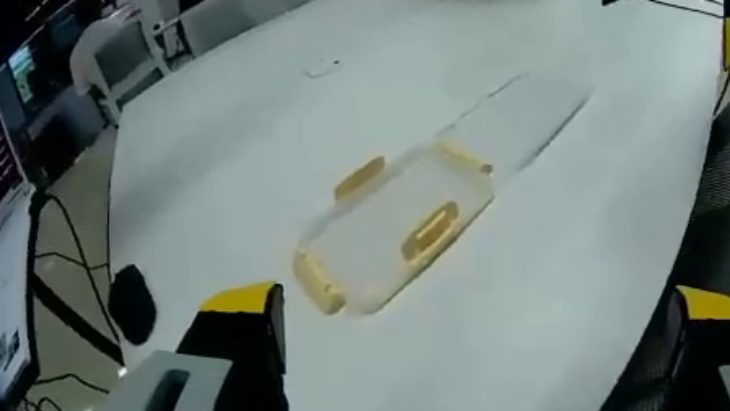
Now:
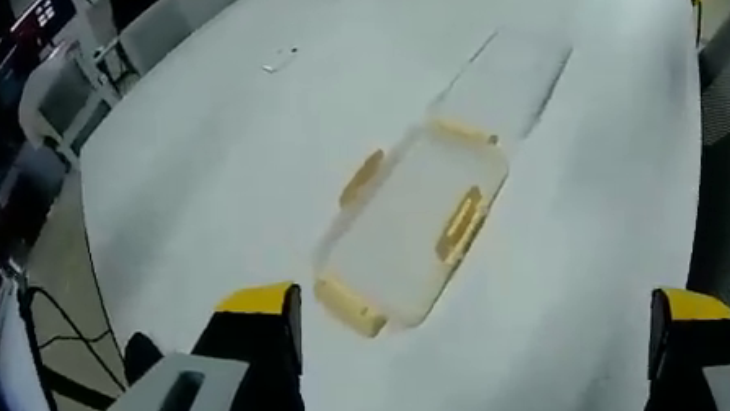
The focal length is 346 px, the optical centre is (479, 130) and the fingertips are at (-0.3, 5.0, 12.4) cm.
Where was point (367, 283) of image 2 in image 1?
[340, 270]
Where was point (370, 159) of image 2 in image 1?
[372, 162]
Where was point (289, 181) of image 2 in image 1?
[299, 171]
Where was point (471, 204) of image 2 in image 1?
[445, 217]
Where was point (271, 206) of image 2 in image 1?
[278, 188]
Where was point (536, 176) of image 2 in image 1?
[518, 206]
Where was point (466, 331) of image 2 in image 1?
[414, 328]
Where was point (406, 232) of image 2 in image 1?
[382, 231]
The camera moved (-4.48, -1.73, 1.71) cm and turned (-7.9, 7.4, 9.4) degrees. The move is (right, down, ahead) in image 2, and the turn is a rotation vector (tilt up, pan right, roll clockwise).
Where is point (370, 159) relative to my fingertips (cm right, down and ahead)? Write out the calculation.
In image 1: (372, 162)
Lens distortion: small
With the camera's turn undone = (372, 162) rotated by (7.9, -7.4, -9.4) degrees = (325, 136)
Shift in x = 325 - 370 = -45 px
Pixels from centre = 325 - 479 = -154 px
Depth = (focal length × move right - pixels from centre × move ahead) / shift = (346 × (-4.48) - (-154) × 1.71) / (-45) = (-1550.08 - (-263.34)) / (-45) = -1286.74 / (-45) = 28.6 cm
Right of the camera ≈ -9.3 cm
Down from the camera ≈ 2.4 cm
Offset = (right, down, depth) - fingertips = (-9.3, 2.4, 28.6) - (-0.3, 5.0, 12.4) = (-9.0, -2.6, 16.2) cm
Between the fingers? no
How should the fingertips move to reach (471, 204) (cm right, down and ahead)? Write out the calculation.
In image 1: (445, 217)
Lens distortion: small
With the camera's turn undone = (445, 217) rotated by (7.9, -7.4, -9.4) degrees = (411, 177)
Shift in x = 411 - 471 = -60 px
Pixels from centre = 411 - 479 = -68 px
Depth = (focal length × move right - pixels from centre × move ahead) / shift = (346 × (-4.48) - (-68) × 1.71) / (-60) = (-1550.08 - (-116.28)) / (-60) = -1433.8 / (-60) = 23.9 cm
Right of the camera = (x - centre x) × depth / focal length = (471 - 479) × 23.9 / 346 = -0.6 cm
Down from the camera = (y - centre y) × depth / focal length = (204 - 130) × 23.9 / 346 = 5.1 cm
Offset = (right, down, depth) - fingertips = (-0.6, 5.1, 23.9) - (-0.3, 5.0, 12.4) = (-0.3, 0.1, 11.5) cm
Between the fingers? no
